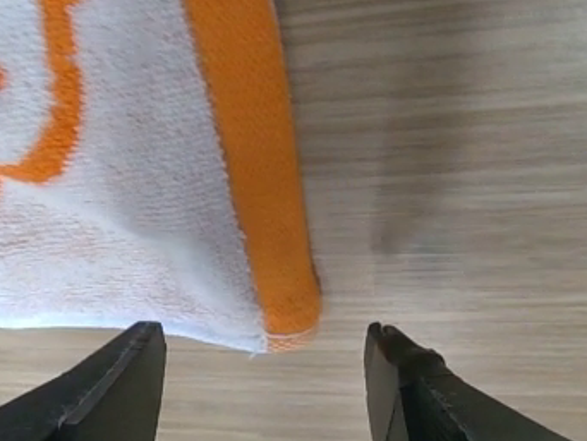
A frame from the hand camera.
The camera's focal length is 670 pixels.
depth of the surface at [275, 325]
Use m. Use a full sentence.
The picture puts the surface at [275, 325] at a depth of 0.172 metres.

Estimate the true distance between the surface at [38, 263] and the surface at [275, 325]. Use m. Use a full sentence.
As the crow flies, the surface at [38, 263] to the surface at [275, 325] is 0.066 metres.

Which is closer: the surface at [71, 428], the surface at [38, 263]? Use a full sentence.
For the surface at [71, 428] versus the surface at [38, 263], closer to the camera is the surface at [71, 428].

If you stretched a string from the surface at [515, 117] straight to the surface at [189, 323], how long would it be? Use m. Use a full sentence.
The actual distance between the surface at [515, 117] and the surface at [189, 323] is close to 0.096 metres.

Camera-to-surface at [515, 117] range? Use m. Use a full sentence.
The range from the camera to the surface at [515, 117] is 0.132 metres.

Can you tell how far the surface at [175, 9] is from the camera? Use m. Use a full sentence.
From the lens, the surface at [175, 9] is about 0.129 metres away.

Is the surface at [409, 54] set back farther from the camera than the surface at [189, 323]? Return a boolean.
false

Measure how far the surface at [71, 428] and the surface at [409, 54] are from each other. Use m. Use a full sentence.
Measured point to point, the surface at [71, 428] and the surface at [409, 54] are 0.088 metres apart.

